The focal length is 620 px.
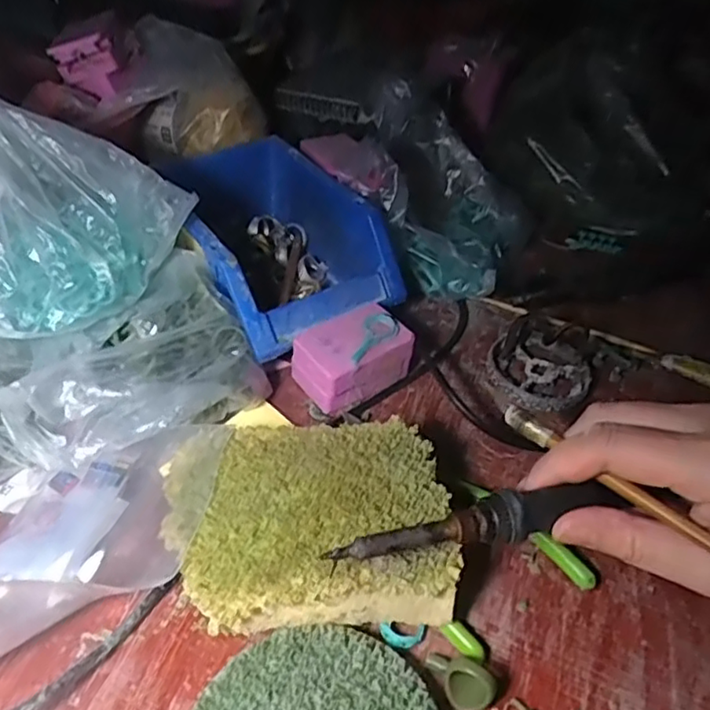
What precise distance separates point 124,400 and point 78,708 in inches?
5.55

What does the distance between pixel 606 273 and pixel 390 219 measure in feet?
0.662

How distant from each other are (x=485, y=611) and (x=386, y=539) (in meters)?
0.096

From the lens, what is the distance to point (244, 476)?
0.998ft

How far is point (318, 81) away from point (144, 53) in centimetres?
37.1

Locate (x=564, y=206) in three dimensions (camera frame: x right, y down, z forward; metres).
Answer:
(0.187, -0.133, 0.551)

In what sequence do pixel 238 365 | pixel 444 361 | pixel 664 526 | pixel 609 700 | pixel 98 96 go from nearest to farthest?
pixel 664 526, pixel 609 700, pixel 238 365, pixel 444 361, pixel 98 96

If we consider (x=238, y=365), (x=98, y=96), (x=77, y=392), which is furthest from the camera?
(x=98, y=96)

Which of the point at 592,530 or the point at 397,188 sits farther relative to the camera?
the point at 397,188

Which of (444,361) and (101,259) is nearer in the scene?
(101,259)

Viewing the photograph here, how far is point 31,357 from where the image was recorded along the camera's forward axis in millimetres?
332

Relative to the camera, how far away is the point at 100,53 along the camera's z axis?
475 mm

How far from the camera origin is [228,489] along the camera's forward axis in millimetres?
300

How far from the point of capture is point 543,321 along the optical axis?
472 millimetres

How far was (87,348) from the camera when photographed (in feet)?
1.146

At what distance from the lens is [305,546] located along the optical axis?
0.274m

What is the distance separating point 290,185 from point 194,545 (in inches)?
12.43

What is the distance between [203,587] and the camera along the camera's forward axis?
10.68 inches

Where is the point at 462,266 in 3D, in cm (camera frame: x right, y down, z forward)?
(8.1, -6.7, 46.6)

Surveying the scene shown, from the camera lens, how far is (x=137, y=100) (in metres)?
0.478

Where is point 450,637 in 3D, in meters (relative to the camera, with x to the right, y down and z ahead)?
(0.045, 0.132, 0.288)

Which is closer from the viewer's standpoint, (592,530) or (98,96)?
(592,530)

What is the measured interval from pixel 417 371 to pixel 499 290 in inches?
4.85
